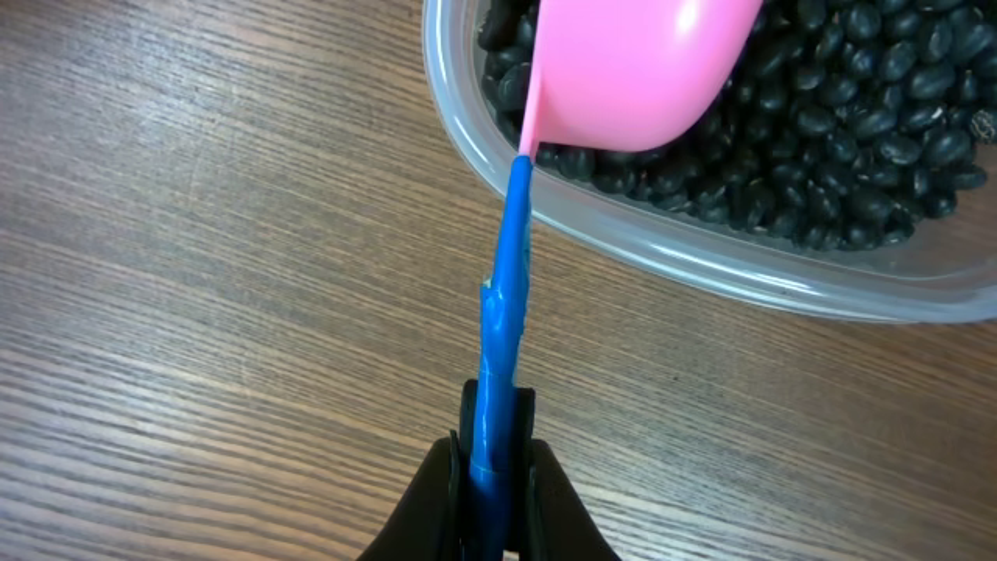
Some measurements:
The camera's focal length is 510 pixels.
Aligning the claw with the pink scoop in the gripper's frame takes 1.2 inches to the right and 2.7 inches up.
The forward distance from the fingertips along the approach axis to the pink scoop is 1.9 inches.
